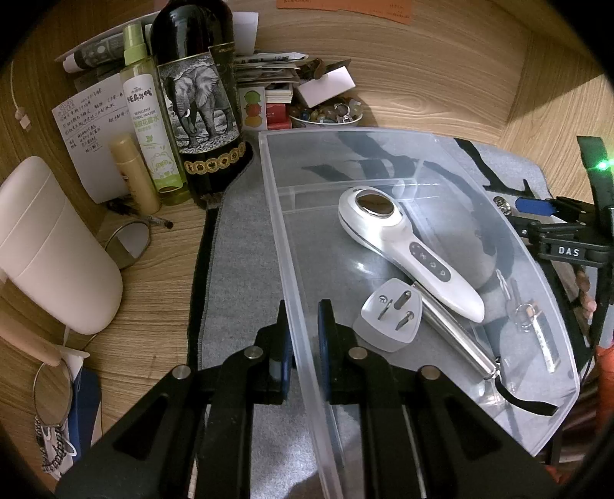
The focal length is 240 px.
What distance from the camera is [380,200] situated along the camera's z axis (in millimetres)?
173

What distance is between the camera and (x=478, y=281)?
17.0 cm

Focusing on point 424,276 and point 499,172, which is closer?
point 424,276

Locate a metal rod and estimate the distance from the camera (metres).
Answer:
(457, 338), 0.136 metres

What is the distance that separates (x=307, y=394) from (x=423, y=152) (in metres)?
0.221

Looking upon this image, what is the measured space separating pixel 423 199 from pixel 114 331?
32.8cm

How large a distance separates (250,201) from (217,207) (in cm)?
3.9

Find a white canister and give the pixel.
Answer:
(49, 246)

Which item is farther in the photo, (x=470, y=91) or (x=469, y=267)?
(x=470, y=91)

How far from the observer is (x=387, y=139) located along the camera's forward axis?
0.182m

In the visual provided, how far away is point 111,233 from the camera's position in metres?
0.214

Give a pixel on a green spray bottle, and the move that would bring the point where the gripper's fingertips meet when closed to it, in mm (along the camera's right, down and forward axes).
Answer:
(149, 114), offset (-147, -159, 26)

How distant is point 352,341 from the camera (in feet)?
0.288

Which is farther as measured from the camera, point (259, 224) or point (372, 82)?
point (372, 82)

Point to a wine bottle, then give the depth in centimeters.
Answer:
[199,96], 13.8 centimeters

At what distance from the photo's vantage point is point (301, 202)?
21.3cm

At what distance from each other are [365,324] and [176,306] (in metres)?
0.148

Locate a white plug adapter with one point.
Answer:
(388, 315)

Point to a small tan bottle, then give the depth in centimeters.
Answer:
[134, 172], 18.9 centimeters

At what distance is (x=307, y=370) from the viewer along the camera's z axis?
0.072 metres

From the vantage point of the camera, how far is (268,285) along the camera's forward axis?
17.4 cm

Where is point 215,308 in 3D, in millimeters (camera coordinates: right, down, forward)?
(-69, 44, 163)

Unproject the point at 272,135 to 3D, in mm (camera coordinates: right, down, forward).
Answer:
(-27, -85, 162)
